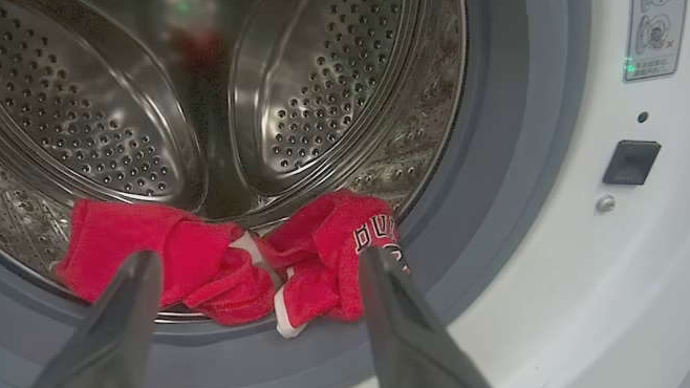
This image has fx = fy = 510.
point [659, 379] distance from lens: 32.7 centimeters
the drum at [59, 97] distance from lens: 51.1 centimeters
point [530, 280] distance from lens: 28.6 centimeters
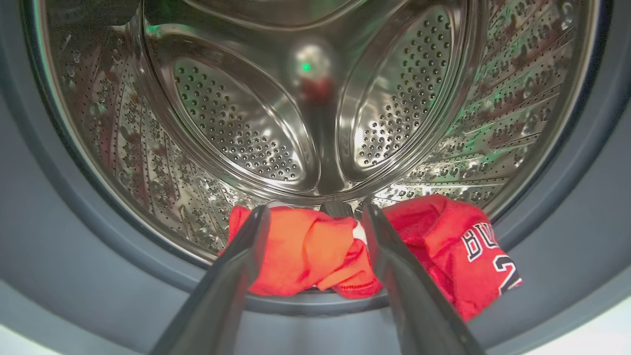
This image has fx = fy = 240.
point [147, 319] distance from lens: 16.2 centimeters
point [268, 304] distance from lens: 19.7 centimeters
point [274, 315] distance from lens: 19.0 centimeters
